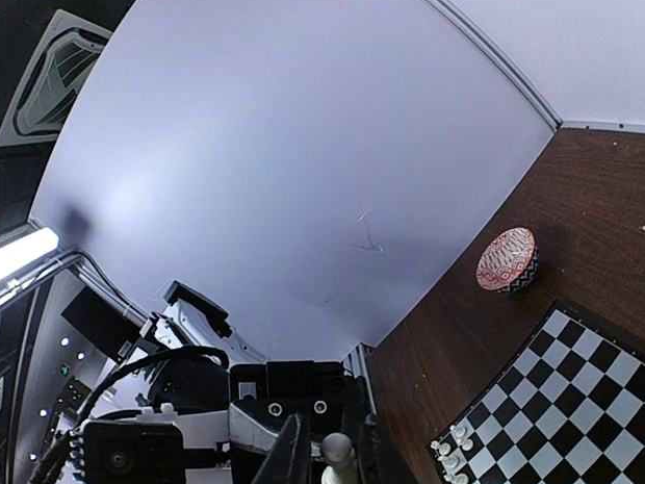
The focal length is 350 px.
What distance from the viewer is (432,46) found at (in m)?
0.649

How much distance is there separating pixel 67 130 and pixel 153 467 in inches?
33.50

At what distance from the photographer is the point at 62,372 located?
4.202 m

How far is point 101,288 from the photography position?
787 mm

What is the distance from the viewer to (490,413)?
0.387 meters

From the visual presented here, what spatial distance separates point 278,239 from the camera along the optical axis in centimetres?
76.9

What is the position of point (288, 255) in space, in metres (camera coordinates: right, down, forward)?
(-0.075, 0.030, 0.780)

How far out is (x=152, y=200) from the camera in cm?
73.2

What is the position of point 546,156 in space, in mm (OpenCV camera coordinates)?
(477, -181, 633)

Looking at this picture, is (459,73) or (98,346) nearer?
(459,73)

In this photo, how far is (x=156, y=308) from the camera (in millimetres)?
811

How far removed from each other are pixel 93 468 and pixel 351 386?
0.133 metres

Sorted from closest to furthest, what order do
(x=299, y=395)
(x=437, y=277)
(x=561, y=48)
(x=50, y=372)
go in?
(x=299, y=395) → (x=561, y=48) → (x=437, y=277) → (x=50, y=372)

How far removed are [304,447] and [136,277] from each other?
0.840 metres

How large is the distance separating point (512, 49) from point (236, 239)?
28.70 inches

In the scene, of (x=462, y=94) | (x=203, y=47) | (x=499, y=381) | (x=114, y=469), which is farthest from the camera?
(x=462, y=94)

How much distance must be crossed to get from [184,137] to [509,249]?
0.667 metres

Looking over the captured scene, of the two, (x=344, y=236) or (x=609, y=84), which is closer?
(x=609, y=84)

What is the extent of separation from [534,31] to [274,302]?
2.601 ft

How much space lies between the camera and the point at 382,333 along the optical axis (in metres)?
0.850

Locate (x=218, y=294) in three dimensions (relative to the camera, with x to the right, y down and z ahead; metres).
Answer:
(-0.244, 0.122, 0.803)

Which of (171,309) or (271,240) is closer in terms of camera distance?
(171,309)

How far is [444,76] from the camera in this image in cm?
66.9
